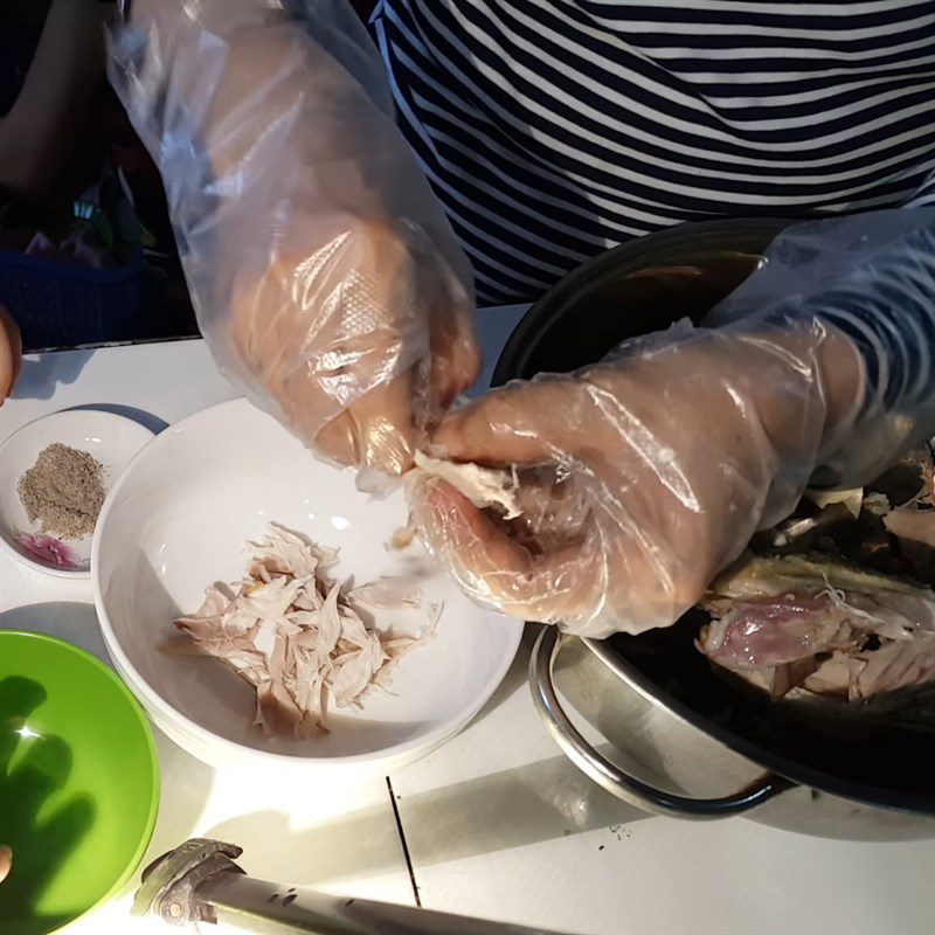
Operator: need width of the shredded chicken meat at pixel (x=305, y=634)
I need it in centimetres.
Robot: Just about 11.1 centimetres.
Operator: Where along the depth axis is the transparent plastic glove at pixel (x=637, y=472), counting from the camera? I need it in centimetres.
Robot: About 48.5 centimetres from the camera.
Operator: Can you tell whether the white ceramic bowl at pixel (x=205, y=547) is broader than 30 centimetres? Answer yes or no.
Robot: No.
